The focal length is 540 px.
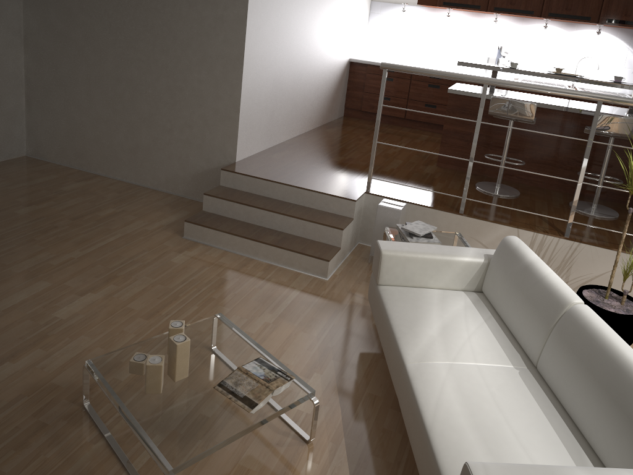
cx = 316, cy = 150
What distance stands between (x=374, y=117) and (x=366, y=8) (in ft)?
5.07

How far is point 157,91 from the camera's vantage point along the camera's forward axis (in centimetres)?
496

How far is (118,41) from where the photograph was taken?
16.4 ft

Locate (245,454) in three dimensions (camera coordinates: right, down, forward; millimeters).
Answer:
(-298, 1278, 2276)

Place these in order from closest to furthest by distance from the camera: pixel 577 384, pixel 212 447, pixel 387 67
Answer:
pixel 212 447 → pixel 577 384 → pixel 387 67

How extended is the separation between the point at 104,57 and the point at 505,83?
3.59m

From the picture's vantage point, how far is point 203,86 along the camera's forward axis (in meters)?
4.77

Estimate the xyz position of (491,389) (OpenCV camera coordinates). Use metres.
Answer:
(0.72, 0.99, 2.24)

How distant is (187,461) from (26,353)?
1.30 meters

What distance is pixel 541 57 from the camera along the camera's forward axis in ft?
23.0

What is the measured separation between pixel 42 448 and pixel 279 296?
1.62 m

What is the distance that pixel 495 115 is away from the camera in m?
4.62

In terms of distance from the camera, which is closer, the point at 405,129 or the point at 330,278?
the point at 330,278

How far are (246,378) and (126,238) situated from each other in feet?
7.13

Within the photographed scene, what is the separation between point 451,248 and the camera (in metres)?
3.16

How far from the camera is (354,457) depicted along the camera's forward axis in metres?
2.33

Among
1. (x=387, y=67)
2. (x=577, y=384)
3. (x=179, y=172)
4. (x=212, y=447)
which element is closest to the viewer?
(x=212, y=447)

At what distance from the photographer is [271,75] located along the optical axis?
514 cm

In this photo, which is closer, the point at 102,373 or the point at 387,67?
the point at 102,373

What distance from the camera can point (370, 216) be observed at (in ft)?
14.5

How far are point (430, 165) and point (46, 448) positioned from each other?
4.10m

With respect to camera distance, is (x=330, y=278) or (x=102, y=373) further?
(x=330, y=278)

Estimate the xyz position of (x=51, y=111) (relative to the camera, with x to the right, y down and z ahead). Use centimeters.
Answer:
(-268, -40, 548)
